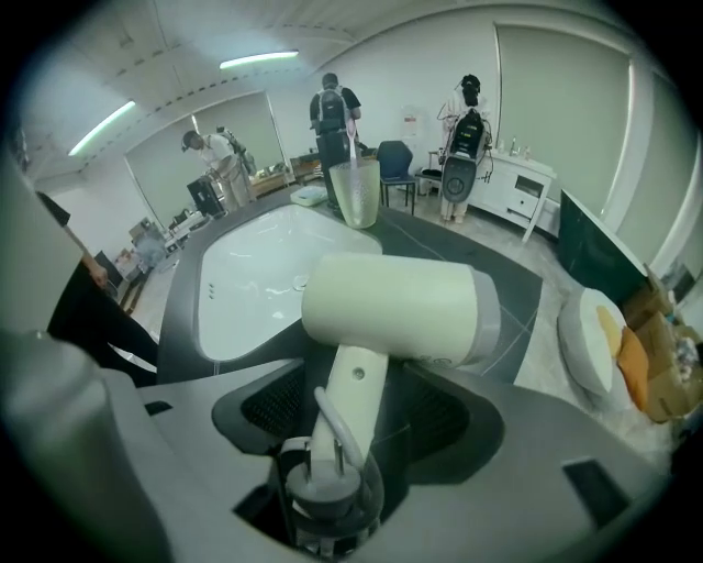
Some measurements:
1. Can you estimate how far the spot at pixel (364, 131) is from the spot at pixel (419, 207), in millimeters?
1887 millimeters.
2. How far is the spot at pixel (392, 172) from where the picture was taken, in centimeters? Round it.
167 centimeters.
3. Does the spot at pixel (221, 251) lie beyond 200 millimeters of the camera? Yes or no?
Yes.
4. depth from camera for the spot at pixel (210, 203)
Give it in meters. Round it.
2.55 meters.
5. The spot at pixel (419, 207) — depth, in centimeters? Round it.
210 centimeters.
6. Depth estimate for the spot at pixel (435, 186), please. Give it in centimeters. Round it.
223 centimeters.
